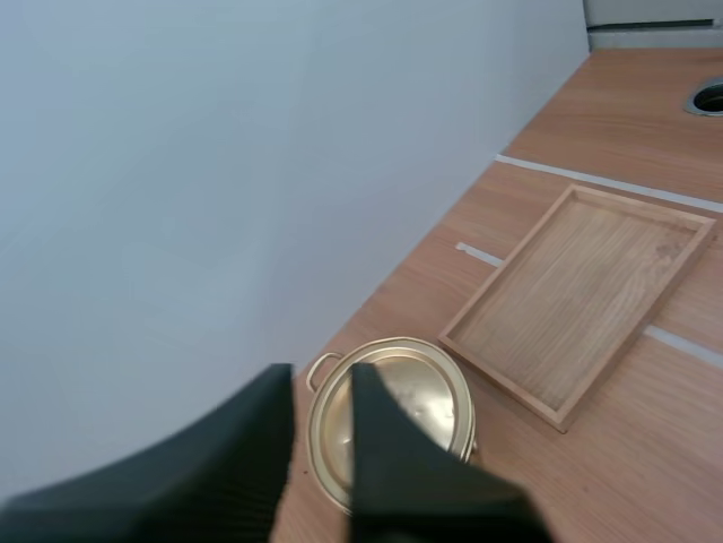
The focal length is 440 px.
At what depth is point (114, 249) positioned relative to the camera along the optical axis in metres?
0.400

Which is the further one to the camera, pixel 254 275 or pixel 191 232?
pixel 254 275

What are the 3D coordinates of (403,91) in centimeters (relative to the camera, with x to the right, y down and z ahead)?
(4.1, -21.5, 52.5)

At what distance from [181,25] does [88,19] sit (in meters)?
0.068

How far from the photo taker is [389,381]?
436mm

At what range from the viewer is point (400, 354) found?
452mm

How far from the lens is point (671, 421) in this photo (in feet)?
1.213

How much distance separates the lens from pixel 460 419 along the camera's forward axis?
1.257 feet

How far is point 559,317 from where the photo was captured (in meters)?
0.465

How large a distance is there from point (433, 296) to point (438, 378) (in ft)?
0.557

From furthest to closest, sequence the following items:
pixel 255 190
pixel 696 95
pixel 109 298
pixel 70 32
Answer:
1. pixel 696 95
2. pixel 255 190
3. pixel 109 298
4. pixel 70 32

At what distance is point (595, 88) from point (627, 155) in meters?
0.164

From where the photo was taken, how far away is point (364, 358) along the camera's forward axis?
0.465m

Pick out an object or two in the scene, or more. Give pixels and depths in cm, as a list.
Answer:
- tray (576, 294): 47.1 cm
- pot (425, 390): 41.5 cm

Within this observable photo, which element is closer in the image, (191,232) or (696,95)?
(191,232)

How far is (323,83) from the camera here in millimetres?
461

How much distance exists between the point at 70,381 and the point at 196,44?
0.336 meters

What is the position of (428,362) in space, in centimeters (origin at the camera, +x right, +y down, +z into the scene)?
(5.8, 9.0, 43.2)
